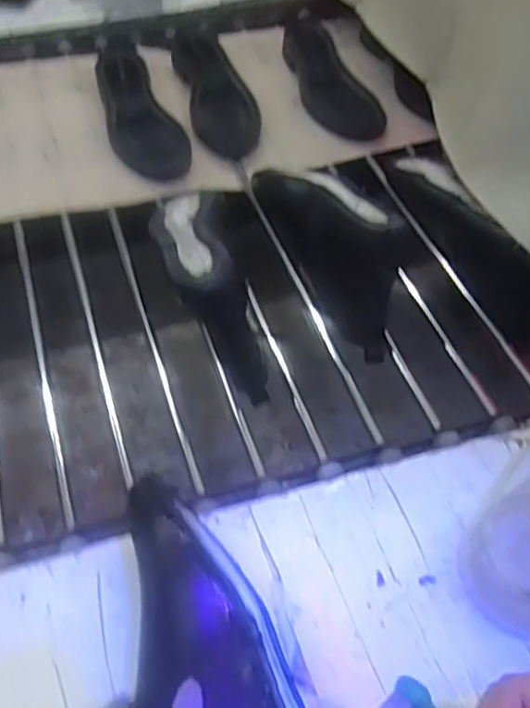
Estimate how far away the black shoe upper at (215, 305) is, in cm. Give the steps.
Edge pixels: (187, 192), (255, 406)
Physical size ≈ 22.9 cm
Apparent size = √((255 - 187)² + (406 - 192)²) = 225 px
Focal length ≈ 650 px
Distance = focal length · physical size / apparent size = 650 · 22.9 / 225 = 66.2 cm
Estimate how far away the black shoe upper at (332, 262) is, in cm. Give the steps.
Edge pixels: (270, 168), (380, 361)
Physical size ≈ 24.3 cm
Apparent size = √((380 - 270)² + (361 - 168)²) = 222 px
Distance = focal length · physical size / apparent size = 650 · 24.3 / 222 = 71.1 cm
